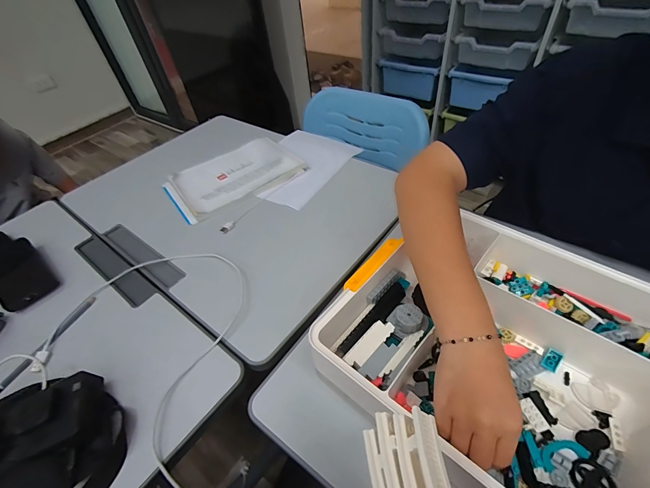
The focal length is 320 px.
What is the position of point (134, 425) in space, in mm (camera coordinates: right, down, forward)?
(-229, 219, 376)

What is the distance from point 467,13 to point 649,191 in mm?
1112

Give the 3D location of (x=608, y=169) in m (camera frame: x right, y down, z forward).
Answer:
(0.358, -0.093, 0.406)

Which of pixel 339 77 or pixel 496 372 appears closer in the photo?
pixel 496 372

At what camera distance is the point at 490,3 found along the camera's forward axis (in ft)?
3.721

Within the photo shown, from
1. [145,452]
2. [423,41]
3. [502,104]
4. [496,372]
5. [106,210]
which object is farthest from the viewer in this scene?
[423,41]

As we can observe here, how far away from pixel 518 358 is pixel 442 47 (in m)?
1.328

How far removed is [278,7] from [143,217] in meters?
0.840

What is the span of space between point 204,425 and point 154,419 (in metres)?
0.060

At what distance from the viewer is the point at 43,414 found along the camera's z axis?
351mm

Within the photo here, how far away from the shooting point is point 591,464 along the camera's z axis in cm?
30.5

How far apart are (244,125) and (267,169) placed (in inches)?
17.54

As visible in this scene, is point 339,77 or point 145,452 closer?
point 145,452

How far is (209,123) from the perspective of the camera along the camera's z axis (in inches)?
38.44

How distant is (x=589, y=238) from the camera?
45.4 centimetres

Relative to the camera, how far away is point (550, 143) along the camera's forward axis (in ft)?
1.377

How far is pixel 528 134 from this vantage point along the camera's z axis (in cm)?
42.2

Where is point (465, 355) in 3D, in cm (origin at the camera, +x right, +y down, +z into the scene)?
(12.6, 10.1, 28.5)

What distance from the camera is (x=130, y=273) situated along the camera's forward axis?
0.529 meters

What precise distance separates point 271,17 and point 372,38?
1.584 ft

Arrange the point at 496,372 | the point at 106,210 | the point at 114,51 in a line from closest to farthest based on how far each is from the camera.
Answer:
1. the point at 496,372
2. the point at 106,210
3. the point at 114,51

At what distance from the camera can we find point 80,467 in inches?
13.48

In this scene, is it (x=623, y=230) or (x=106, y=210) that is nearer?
(x=623, y=230)
